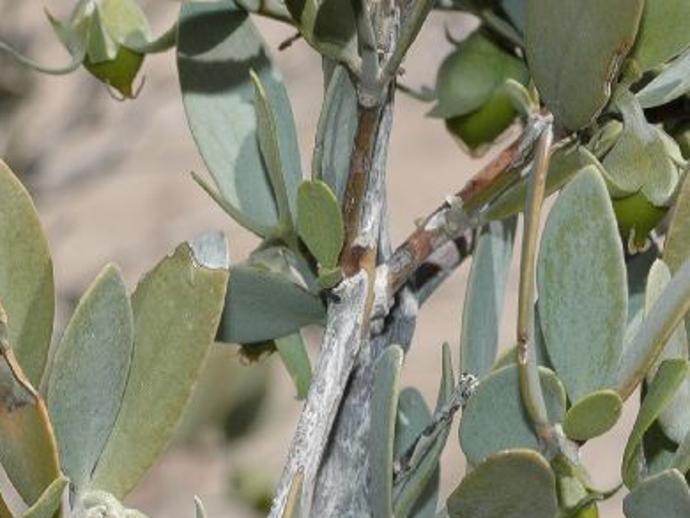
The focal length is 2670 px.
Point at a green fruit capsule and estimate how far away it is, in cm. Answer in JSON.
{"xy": [478, 91], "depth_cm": 33.6}
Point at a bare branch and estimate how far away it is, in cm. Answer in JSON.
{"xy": [340, 315], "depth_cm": 31.6}
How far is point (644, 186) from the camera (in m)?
0.316
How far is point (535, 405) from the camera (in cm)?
29.9
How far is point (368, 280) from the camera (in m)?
0.315
